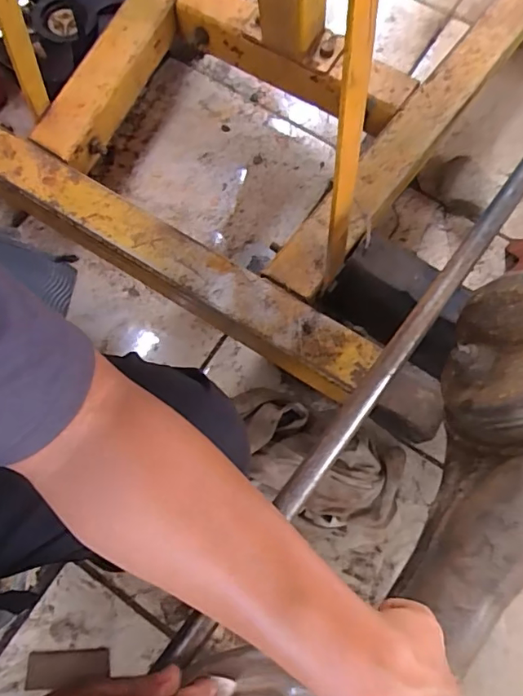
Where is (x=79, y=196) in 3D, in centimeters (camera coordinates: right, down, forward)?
(-25.0, -20.8, 68.1)

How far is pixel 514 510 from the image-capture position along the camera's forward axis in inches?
17.01

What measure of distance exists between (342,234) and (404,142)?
256mm

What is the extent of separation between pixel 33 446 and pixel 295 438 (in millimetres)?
496

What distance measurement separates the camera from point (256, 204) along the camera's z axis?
878 mm

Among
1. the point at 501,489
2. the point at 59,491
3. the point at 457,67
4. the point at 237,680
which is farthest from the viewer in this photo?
the point at 457,67

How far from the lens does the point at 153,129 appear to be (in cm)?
88.3

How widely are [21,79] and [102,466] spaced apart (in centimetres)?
59.0

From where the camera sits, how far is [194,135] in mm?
899

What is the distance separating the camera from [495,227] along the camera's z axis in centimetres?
50.7

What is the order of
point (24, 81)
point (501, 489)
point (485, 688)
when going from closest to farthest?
1. point (501, 489)
2. point (24, 81)
3. point (485, 688)

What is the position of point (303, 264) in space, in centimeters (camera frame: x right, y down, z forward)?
(5.2, -11.1, 67.9)

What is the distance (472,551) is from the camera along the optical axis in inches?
17.20

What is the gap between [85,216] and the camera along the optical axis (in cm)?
67.3

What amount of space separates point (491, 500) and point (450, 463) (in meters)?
0.072

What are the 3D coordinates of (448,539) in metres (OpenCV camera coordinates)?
(0.155, 0.160, 0.453)

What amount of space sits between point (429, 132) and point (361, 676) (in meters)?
0.715

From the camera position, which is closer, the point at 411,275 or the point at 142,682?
the point at 142,682

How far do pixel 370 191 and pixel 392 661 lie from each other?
1.957 feet

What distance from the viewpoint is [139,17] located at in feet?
2.521

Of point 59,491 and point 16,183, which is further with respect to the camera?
point 16,183

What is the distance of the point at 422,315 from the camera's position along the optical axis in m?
0.481

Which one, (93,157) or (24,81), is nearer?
(24,81)
